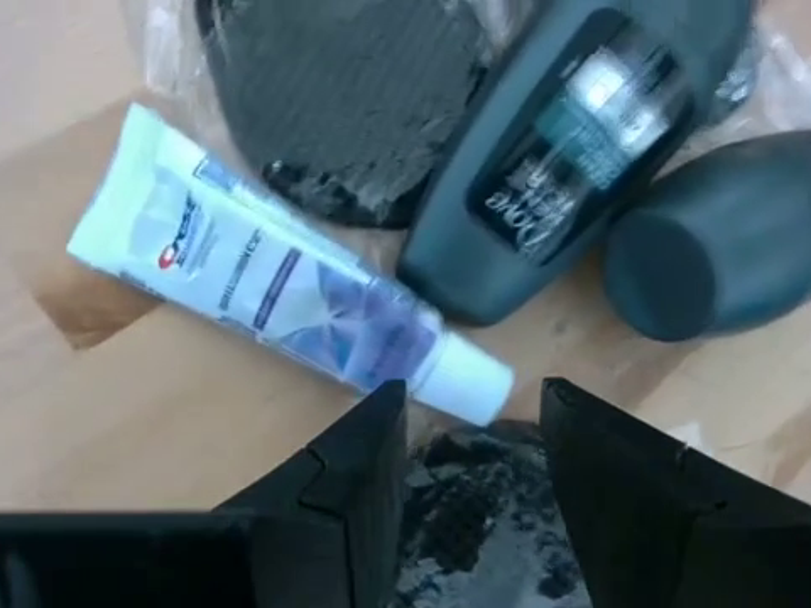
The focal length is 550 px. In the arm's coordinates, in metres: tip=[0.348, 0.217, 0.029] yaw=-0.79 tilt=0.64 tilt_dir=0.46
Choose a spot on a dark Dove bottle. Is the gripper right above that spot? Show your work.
Dark Dove bottle: at (587, 152)
Going straight down, the gripper lands at: (457, 403)
Error right in the image ≈ 0.023 m
Error up in the image ≈ 0.052 m
Image right, in the arm's axes = (cos(yaw), sin(yaw)) = (cos(-0.79), sin(-0.79)) = (0.704, -0.710)
Image up, in the arm's axes = (-sin(yaw), cos(yaw)) = (0.710, 0.704)
Move = error right × image right + error up × image up = 0.023 × (0.704, -0.710) + 0.052 × (0.710, 0.704) = (0.053, 0.020) m
New position = tip + move = (0.348, 0.217) + (0.053, 0.020) = (0.401, 0.237) m
Length of the move = √(0.053² + 0.020²) = 0.057 m
Lined up (within 0.02 m)? 0.057 ≥ 0.02, so no
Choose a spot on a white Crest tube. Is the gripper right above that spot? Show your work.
White Crest tube: at (284, 277)
Going straight down, the gripper lands at: (457, 403)
Error right in the image ≈ -0.038 m
Error up in the image ≈ 0.025 m
Image right, in the arm's axes = (cos(yaw), sin(yaw)) = (cos(-0.79), sin(-0.79)) = (0.704, -0.710)
Image up, in the arm's axes = (-sin(yaw), cos(yaw)) = (0.710, 0.704)
Move = error right × image right + error up × image up = -0.038 × (0.704, -0.710) + 0.025 × (0.710, 0.704) = (-0.009, 0.045) m
New position = tip + move = (0.348, 0.217) + (-0.009, 0.045) = (0.339, 0.262) m
Length of the move = √((-0.009)² + 0.045²) = 0.046 m
Lined up (within 0.02 m)? 0.046 ≥ 0.02, so no
